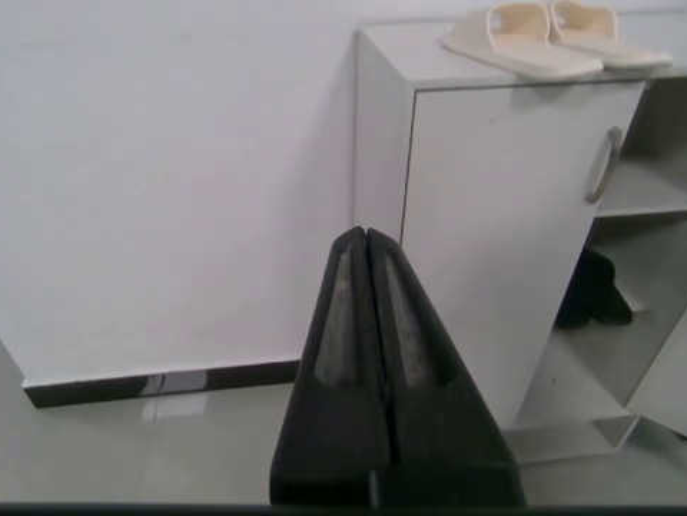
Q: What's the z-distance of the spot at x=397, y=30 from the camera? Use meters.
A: approximately 0.509 meters
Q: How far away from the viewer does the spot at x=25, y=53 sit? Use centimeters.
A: approximately 49.6 centimeters
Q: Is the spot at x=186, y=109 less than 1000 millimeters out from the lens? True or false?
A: true
